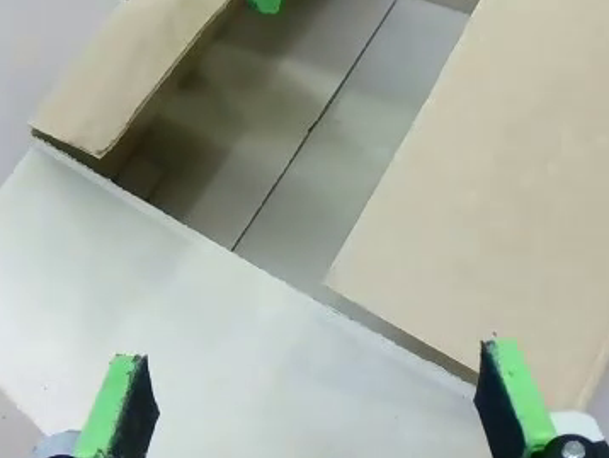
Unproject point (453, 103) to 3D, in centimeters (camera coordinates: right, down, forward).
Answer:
(6.5, -5.4, 26.0)

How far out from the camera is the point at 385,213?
0.822 feet

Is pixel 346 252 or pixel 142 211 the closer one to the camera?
pixel 346 252

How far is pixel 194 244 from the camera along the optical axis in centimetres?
30.6

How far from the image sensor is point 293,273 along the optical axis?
0.394 m

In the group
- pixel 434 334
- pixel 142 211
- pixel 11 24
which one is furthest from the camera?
pixel 11 24

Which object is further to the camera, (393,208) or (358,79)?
(358,79)

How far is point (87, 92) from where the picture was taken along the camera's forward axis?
33.3 centimetres

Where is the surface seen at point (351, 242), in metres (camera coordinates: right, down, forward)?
(0.019, 0.006, 0.248)

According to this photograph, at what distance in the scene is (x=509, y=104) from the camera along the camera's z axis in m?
0.259

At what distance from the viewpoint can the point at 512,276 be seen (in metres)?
0.244

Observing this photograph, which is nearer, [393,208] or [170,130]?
[393,208]

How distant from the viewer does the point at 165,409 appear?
27.8 cm

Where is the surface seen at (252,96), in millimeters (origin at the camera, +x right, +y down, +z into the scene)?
(-39, -99, 450)

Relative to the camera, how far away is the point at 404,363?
262mm

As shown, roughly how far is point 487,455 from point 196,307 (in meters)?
0.151

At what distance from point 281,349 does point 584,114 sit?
17.5 cm

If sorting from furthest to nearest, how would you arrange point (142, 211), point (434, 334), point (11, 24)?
1. point (11, 24)
2. point (142, 211)
3. point (434, 334)

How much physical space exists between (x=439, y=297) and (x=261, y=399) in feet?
0.303

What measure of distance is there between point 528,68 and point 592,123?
39mm

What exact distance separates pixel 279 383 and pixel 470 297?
0.093 m

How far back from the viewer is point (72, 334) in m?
0.303
